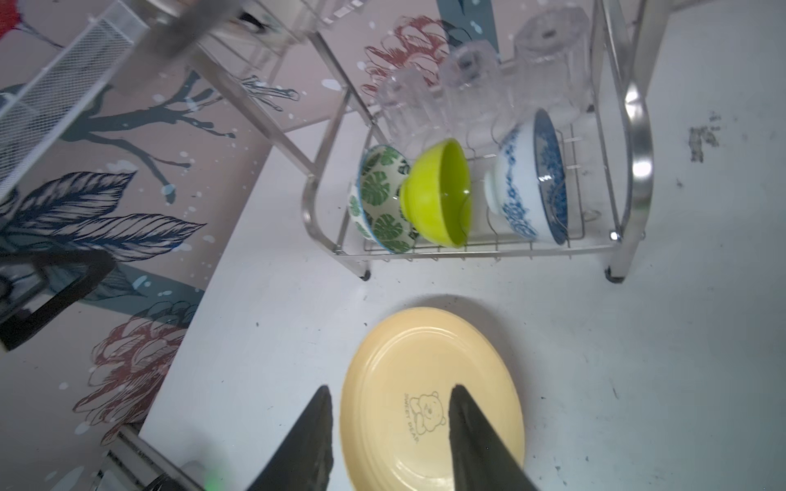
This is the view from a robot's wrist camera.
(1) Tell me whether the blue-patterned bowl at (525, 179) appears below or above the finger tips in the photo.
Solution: Above.
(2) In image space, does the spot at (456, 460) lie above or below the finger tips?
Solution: Below.
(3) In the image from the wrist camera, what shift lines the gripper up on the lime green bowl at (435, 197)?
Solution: Right by 4.4 cm, up by 0.6 cm.
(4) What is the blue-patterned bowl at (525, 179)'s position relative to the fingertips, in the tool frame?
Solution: Right by 10.8 cm, up by 3.0 cm, forward by 15.3 cm.
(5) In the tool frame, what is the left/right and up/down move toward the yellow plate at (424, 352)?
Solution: Right by 4.0 cm, down by 15.7 cm.
